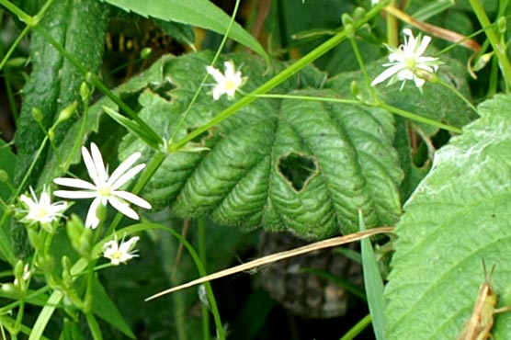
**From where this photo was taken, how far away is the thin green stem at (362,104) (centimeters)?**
Approx. 17.7cm

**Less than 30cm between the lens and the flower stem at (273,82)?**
Yes

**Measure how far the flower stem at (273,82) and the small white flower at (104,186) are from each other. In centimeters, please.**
Approx. 2.5cm

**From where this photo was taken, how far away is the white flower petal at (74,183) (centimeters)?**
Approx. 16.9cm

